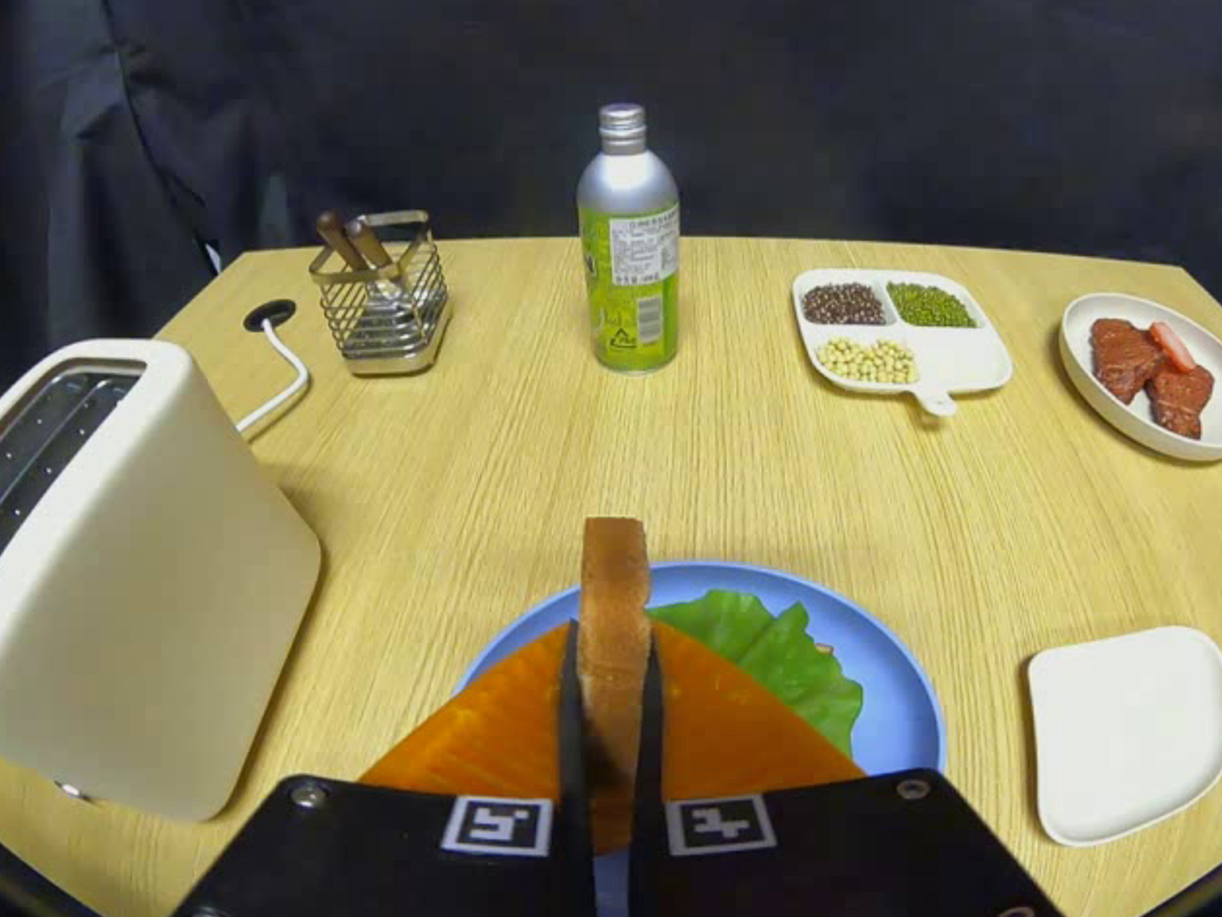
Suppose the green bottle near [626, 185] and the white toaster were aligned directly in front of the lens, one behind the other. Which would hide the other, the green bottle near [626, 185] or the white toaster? the white toaster
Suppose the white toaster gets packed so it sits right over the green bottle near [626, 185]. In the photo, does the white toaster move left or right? right
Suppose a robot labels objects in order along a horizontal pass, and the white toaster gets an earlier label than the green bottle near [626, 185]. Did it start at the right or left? left
